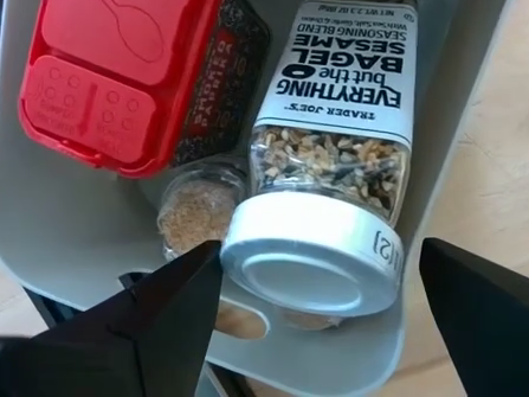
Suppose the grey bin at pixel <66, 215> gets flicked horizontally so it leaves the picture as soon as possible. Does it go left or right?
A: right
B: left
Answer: B: left
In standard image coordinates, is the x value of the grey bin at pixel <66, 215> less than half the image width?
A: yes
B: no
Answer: A: yes
